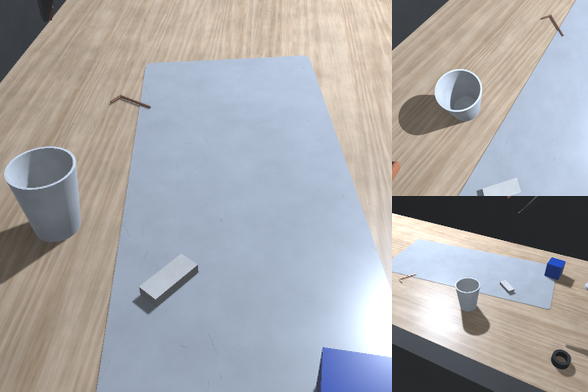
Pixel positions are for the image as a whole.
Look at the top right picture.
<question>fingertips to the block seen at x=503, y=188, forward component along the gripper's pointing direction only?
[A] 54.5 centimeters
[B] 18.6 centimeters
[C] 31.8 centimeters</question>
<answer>B</answer>
